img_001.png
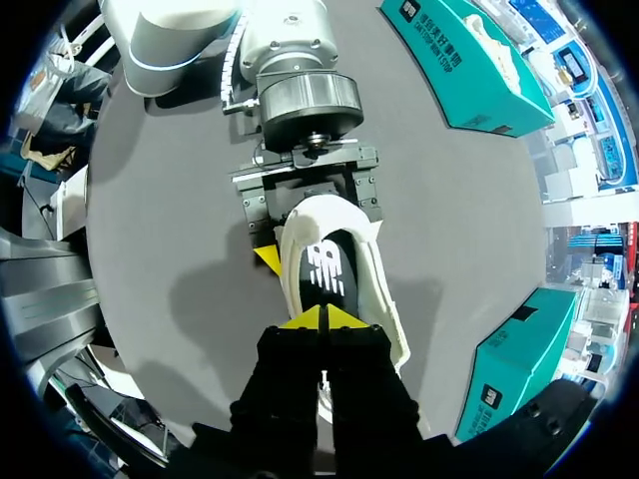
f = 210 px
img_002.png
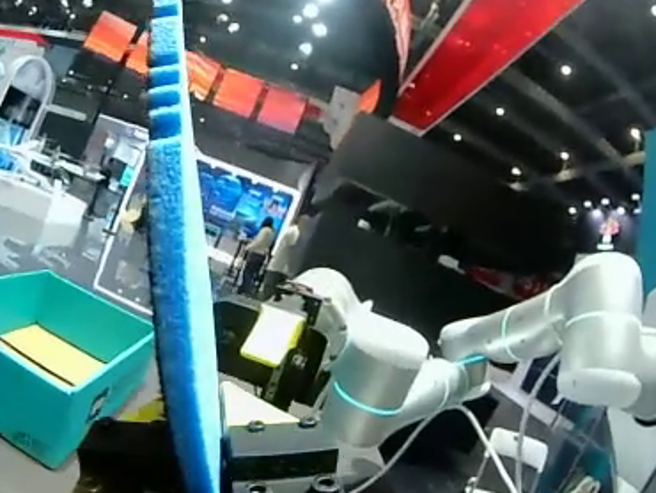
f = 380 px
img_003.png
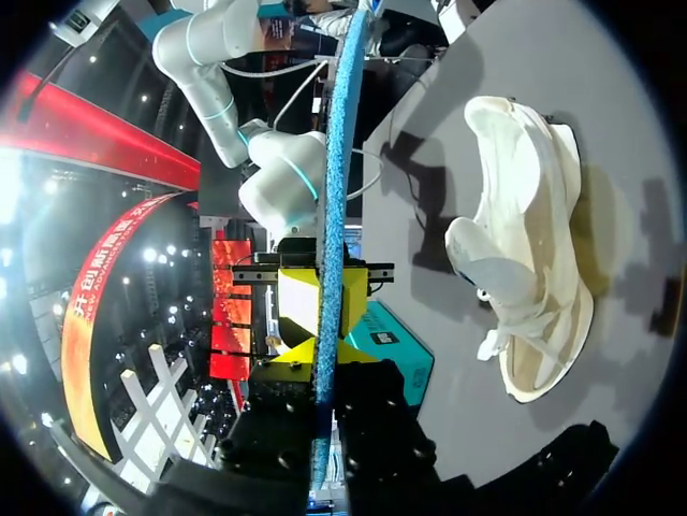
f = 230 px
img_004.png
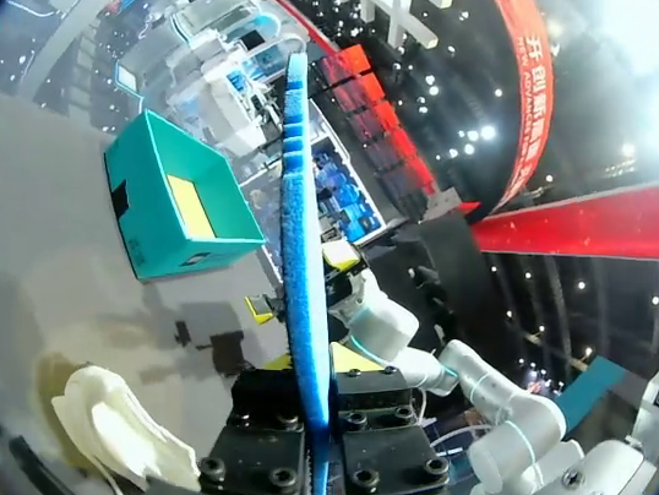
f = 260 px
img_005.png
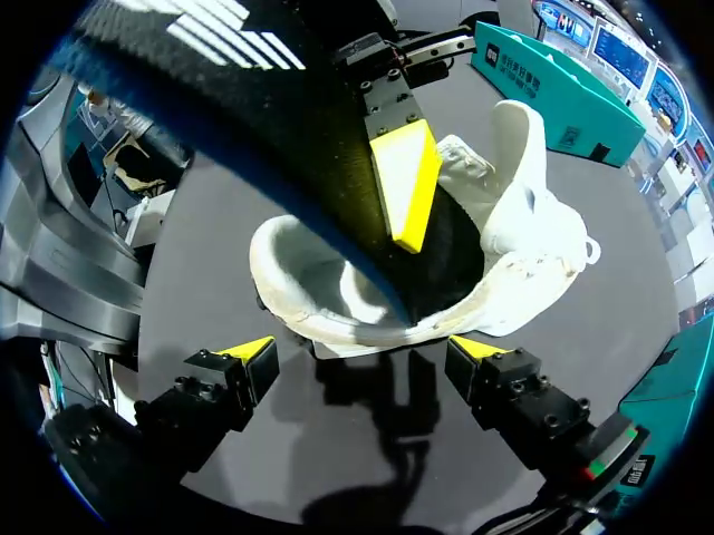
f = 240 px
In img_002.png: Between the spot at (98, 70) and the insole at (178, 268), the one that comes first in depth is the insole at (178, 268).
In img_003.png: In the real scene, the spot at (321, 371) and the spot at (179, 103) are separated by 6148 mm, point to point.
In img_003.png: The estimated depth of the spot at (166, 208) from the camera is 4021 mm.
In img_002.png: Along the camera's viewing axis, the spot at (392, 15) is 4409 mm out.
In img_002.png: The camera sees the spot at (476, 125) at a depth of 6171 mm.
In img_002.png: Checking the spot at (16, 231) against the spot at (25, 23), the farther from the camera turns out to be the spot at (25, 23).
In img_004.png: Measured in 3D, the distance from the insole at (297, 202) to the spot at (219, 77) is 5577 mm.
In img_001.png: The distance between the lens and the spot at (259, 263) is 222 mm.
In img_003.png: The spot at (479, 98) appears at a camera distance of 125 mm.
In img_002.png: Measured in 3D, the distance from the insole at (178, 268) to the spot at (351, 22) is 6176 mm.
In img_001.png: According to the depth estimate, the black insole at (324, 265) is 192 mm from the camera.
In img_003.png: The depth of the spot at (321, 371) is 72 mm.
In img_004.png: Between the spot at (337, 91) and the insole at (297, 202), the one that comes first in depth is the insole at (297, 202).
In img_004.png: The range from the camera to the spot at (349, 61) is 5978 mm.
